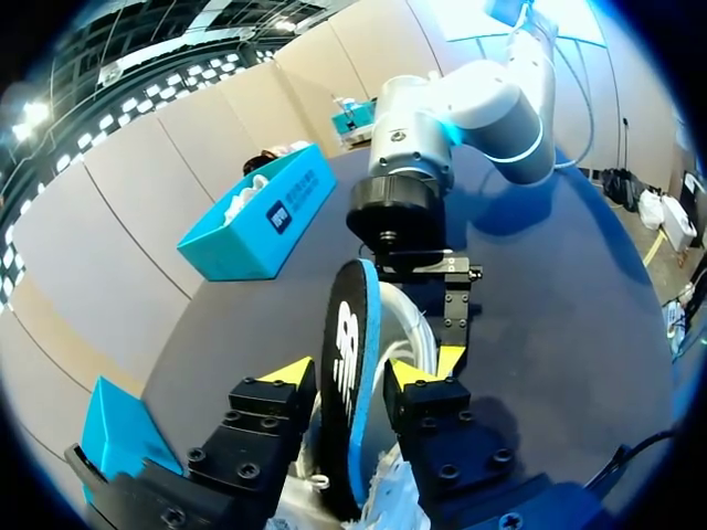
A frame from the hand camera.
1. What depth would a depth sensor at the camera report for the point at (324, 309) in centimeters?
32.8 cm
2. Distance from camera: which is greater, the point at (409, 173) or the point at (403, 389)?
The point at (409, 173)
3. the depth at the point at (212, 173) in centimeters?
172.2 cm
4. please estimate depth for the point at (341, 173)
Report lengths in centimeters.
70.2 cm
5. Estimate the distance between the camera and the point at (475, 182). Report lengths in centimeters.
38.8 cm
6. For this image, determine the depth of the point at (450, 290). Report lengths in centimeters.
17.8 cm
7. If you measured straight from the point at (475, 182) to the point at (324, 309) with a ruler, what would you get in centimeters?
36.7 cm
